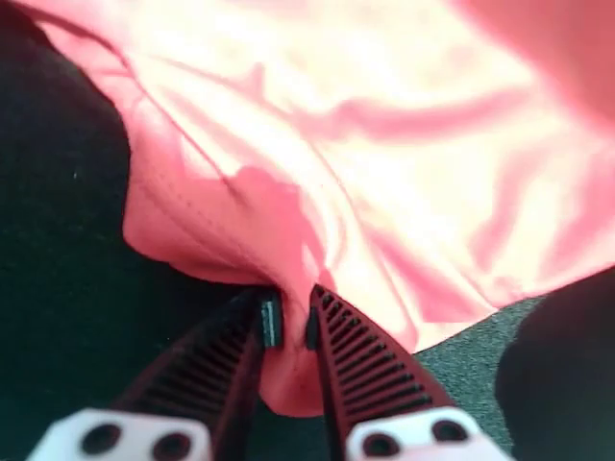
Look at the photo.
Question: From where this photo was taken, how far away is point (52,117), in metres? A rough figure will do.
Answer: 0.15m

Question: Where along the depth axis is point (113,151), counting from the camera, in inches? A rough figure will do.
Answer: 6in

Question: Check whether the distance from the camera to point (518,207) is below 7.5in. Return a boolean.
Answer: true

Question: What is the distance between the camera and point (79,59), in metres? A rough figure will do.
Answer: 0.14m

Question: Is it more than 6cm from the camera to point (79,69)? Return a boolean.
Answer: true

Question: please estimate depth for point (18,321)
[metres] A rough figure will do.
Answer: 0.18m

